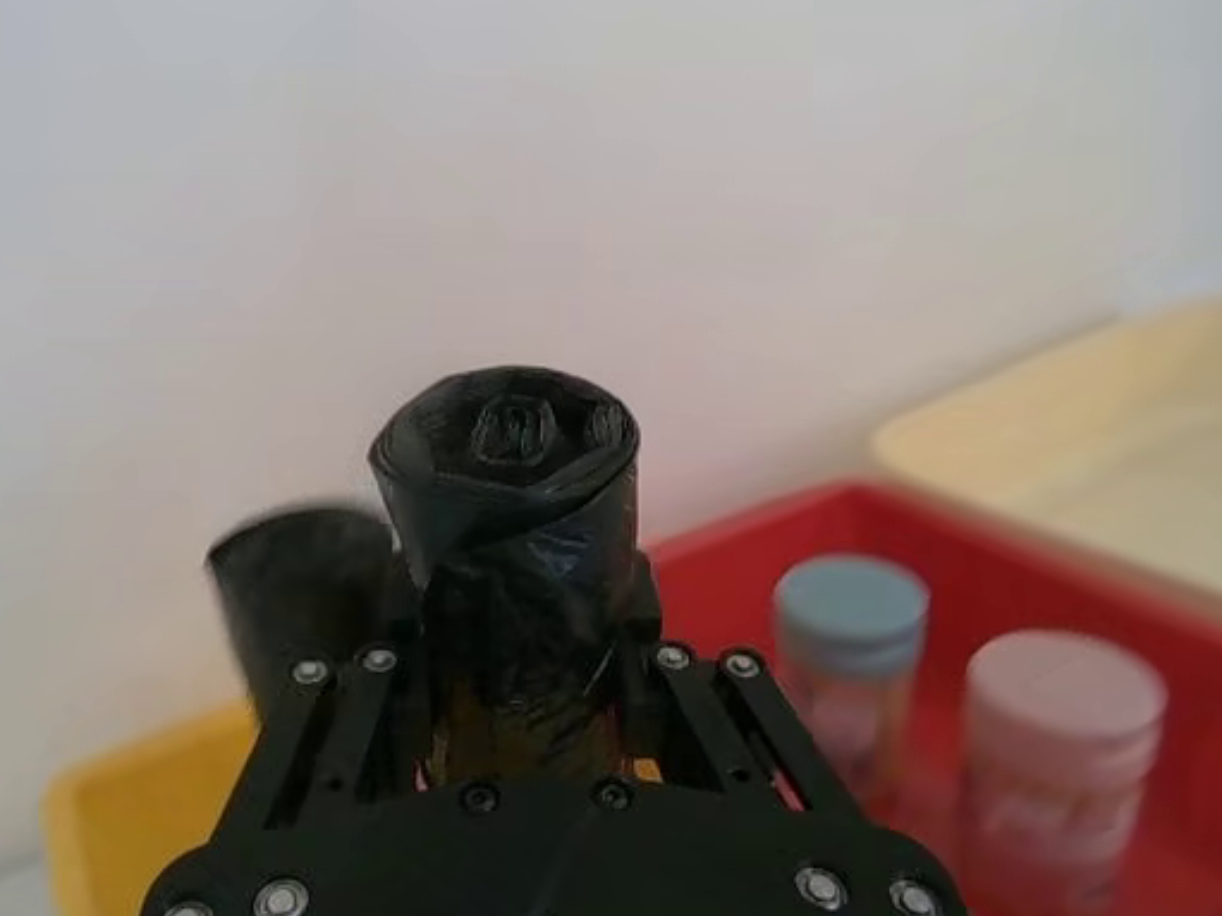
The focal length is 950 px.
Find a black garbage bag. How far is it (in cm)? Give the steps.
Location: (503, 467)
Edges: (413, 577), (635, 565)
Span in pixels = √((635 - 413)² + (577 - 565)²) = 222 px
Physical span ≈ 3.6 cm
Distance = focal length × physical span / span in pixels = 950 × 3.6 / 222 = 15.4 cm
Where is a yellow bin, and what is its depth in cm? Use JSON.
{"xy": [137, 807], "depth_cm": 27.9}
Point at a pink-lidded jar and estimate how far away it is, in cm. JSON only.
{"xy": [1062, 706], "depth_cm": 24.2}
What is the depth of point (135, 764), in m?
0.277
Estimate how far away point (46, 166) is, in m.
0.263
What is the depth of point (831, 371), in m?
0.439
